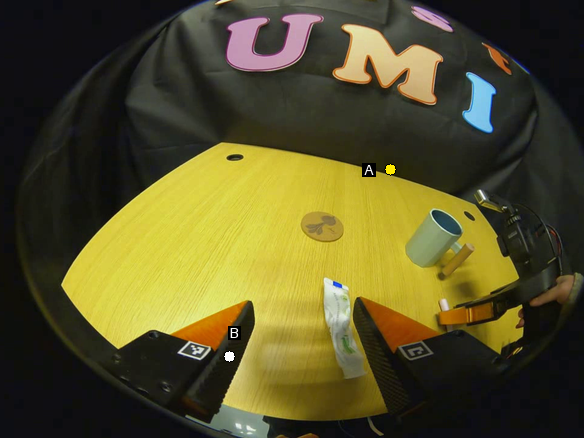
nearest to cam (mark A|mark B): Mark B.
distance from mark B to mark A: 74 cm.
